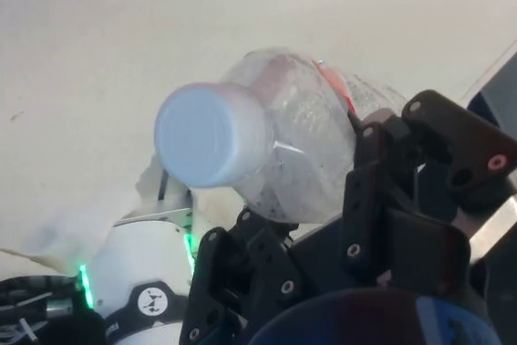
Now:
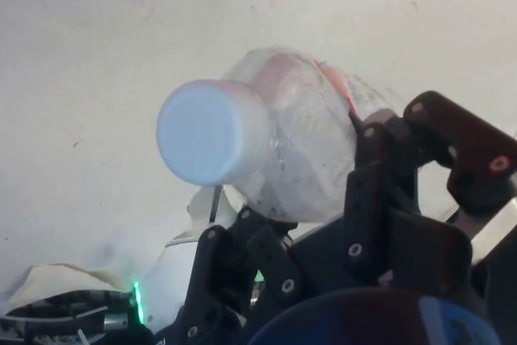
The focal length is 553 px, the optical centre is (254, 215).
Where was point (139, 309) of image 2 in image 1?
[86, 294]
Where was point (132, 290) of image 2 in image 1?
[78, 274]
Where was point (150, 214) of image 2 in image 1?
[96, 193]
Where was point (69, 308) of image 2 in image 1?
[9, 296]
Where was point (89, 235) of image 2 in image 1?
[29, 218]
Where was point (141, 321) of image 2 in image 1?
[90, 306]
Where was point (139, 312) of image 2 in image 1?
[88, 297]
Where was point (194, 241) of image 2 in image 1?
[143, 220]
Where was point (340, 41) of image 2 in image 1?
[296, 6]
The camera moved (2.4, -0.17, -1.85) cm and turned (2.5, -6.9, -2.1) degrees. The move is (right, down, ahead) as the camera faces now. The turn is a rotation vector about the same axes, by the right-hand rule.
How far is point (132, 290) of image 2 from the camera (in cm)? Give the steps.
In image 1: (78, 274)
Lens distortion: small
Without the rotation = (78, 274) rotated by (-2.5, 6.9, 2.1) degrees = (146, 291)
Shift in x = 146 − 132 = 14 px
Pixels from centre = 146 − 254 = -108 px
Depth = (focal length × move right − pixels from centre × move ahead) ÷ shift = (553 × 2.4 − (-108) × (-1.85)) ÷ 14 = (1327.2 − 199.8) ÷ 14 = 1127.4 ÷ 14 = 80.5 cm
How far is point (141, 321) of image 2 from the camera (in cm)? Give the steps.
In image 1: (90, 306)
Lens distortion: small
Without the rotation = (90, 306) rotated by (-2.5, 6.9, 2.1) degrees = (156, 323)
Shift in x = 156 − 141 = 15 px
Pixels from centre = 156 − 254 = -98 px
Depth = (focal length × move right − pixels from centre × move ahead) ÷ shift = (553 × 2.4 − (-98) × (-1.85)) ÷ 15 = (1327.2 − 181.3) ÷ 15 = 1145.9 ÷ 15 = 76.4 cm
